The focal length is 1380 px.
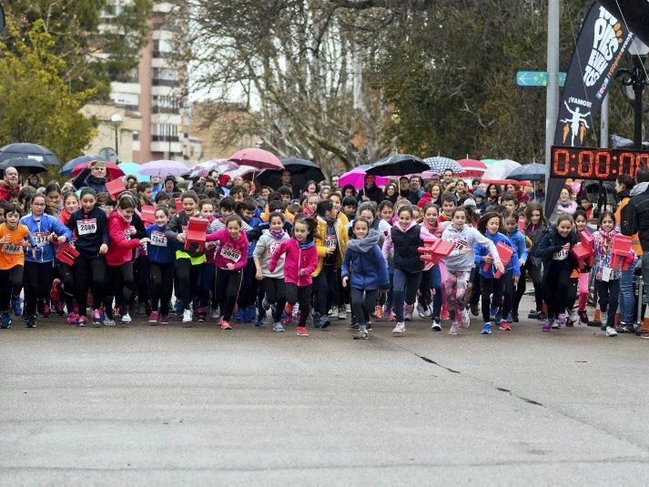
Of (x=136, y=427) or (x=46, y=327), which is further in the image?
(x=46, y=327)

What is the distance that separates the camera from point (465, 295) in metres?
16.7

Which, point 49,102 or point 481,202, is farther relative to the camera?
point 49,102

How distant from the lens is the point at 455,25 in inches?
1353

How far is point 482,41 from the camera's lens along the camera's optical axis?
36.1 m

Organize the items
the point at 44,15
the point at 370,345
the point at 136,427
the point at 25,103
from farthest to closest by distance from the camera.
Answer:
the point at 44,15 > the point at 25,103 > the point at 370,345 > the point at 136,427

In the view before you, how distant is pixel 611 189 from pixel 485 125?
59.1 feet

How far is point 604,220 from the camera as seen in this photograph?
17273 mm

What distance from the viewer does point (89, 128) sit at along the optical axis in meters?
52.0

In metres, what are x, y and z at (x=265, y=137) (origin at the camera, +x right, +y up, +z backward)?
(-2.69, 4.80, -63.01)

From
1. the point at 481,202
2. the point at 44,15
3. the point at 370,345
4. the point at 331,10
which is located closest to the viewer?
the point at 370,345

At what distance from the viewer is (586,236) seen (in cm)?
1726

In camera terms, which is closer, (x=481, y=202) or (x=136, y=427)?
(x=136, y=427)

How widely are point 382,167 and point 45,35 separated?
95.6 feet

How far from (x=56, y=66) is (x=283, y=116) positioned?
11972 mm

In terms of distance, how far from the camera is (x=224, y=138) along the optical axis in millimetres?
64573

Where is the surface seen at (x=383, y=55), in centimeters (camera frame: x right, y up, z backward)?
(164, 520, -3837)

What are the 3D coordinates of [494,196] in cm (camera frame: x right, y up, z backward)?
(317, 88, -2576)

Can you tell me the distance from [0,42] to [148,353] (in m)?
40.4

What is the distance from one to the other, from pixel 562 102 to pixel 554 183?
1.25 meters

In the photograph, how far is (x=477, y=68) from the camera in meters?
40.2

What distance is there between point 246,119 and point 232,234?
158ft

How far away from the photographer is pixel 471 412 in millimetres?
9982
